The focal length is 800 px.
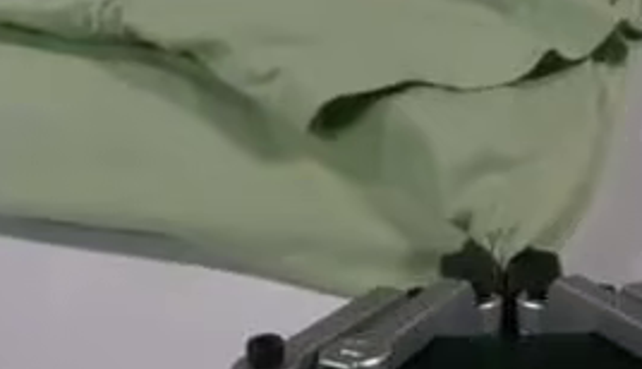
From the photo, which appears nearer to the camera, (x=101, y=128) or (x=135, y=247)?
(x=135, y=247)

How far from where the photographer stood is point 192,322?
227 mm

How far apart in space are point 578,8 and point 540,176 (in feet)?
0.32

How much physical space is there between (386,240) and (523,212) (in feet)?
0.14

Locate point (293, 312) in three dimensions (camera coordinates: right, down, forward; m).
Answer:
(-0.007, 0.038, 0.250)

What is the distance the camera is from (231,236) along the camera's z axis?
0.810 ft

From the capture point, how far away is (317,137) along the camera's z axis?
27.6cm

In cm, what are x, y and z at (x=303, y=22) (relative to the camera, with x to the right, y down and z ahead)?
(-0.6, -6.3, 31.2)

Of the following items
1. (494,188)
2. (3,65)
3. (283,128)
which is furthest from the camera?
(3,65)

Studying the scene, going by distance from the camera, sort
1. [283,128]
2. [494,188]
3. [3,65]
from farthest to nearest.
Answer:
[3,65] > [283,128] > [494,188]

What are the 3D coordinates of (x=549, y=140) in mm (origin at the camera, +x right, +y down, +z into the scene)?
(78, -15, 263)

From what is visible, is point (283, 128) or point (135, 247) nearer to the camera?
point (135, 247)

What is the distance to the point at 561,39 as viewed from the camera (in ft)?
0.99

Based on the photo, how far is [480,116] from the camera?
266mm

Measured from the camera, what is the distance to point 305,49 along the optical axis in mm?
296

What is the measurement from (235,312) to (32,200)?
7.4 cm

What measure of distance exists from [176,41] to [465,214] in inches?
5.18

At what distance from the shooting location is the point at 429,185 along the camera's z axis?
248 millimetres

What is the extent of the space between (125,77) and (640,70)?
0.654 ft

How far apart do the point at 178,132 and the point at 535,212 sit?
0.12 meters

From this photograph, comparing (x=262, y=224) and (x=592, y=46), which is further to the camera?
(x=592, y=46)

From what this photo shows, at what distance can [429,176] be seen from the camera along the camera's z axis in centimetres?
24.9

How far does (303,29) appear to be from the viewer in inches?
12.09
